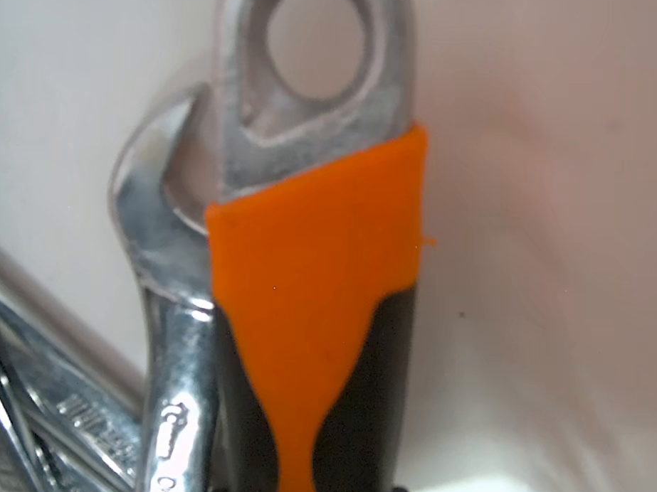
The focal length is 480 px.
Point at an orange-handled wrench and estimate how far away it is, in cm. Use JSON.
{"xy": [314, 217], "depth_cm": 6.0}
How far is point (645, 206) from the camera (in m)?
0.079
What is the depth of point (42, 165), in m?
0.084
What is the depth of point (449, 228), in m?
0.084
